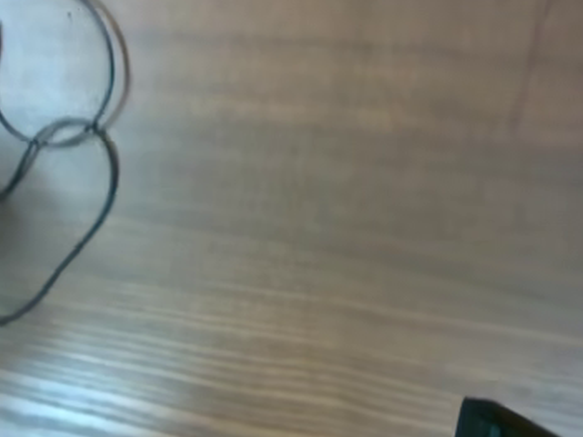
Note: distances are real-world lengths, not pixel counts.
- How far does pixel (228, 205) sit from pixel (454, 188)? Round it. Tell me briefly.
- Looks like 15 centimeters.
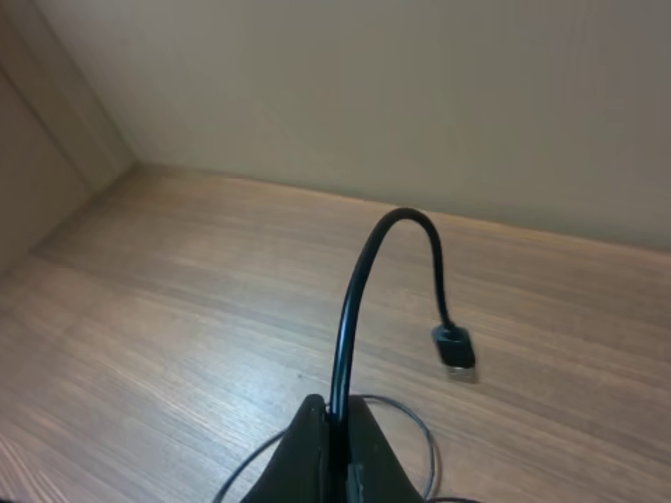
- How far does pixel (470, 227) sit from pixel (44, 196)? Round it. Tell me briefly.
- Looks like 74 centimeters.
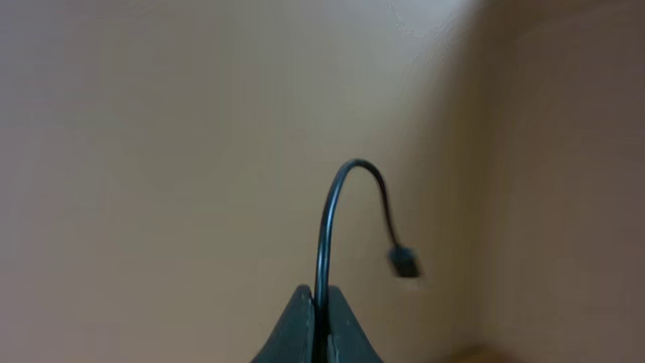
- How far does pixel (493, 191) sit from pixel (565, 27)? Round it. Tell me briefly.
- Looks like 30 centimeters.
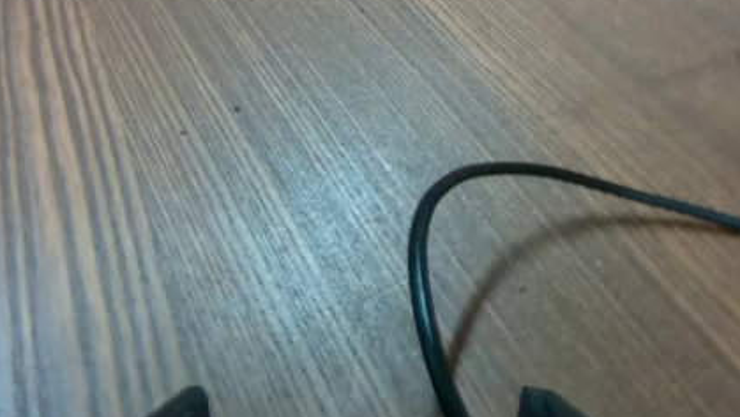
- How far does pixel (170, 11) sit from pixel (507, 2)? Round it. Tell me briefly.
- Looks like 14 centimeters.
